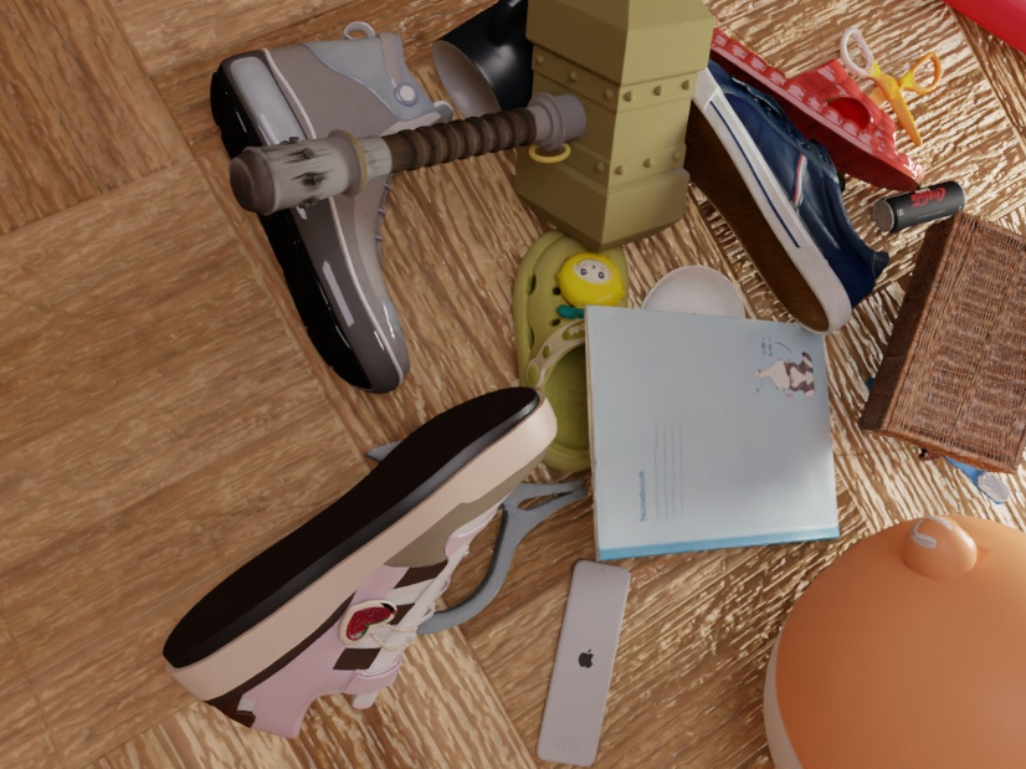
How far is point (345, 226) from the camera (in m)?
0.776
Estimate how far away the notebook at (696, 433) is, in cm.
87.4
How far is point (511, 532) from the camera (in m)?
0.812
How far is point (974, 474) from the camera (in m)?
0.983
